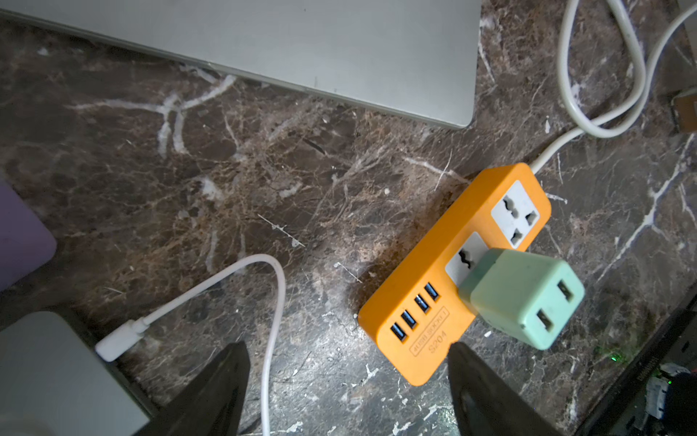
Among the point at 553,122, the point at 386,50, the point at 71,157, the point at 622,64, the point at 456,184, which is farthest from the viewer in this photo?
the point at 622,64

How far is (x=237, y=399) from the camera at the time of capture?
0.283 feet

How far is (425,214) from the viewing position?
0.187 metres

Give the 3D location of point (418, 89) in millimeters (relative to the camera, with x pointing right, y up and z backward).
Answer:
(51, 84, -170)

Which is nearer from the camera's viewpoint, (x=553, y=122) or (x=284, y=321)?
(x=284, y=321)

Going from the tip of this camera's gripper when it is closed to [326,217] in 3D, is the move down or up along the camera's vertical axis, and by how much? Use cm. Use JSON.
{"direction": "up", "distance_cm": 5.1}

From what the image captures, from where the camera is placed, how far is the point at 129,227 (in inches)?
5.30

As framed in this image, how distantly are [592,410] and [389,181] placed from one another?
0.305m

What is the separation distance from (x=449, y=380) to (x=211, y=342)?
132 millimetres

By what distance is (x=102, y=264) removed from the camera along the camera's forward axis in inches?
5.17

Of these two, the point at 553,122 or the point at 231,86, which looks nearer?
the point at 231,86

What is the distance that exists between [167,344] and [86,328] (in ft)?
0.123

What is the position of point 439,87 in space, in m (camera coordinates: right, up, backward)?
(0.068, 0.088, -0.175)

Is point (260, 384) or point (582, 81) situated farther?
point (582, 81)

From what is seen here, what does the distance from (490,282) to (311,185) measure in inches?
4.83

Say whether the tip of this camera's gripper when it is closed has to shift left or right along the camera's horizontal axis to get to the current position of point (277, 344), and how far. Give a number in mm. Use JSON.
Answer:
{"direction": "left", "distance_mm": 43}

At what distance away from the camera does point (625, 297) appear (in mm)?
255

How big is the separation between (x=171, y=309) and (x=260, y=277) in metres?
0.048

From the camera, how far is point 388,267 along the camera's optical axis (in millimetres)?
178

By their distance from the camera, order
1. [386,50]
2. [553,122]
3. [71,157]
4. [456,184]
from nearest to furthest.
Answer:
1. [71,157]
2. [386,50]
3. [456,184]
4. [553,122]

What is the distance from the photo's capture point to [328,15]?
15.2cm

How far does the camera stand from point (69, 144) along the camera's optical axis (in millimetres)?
127

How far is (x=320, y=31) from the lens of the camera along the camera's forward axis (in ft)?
0.493

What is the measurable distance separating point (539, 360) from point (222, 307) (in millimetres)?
273

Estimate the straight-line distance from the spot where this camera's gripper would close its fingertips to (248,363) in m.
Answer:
0.039

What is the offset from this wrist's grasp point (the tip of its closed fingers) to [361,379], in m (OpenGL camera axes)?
(0.011, -0.056, -0.077)

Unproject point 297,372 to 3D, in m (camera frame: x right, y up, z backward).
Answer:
(-0.031, -0.095, -0.160)
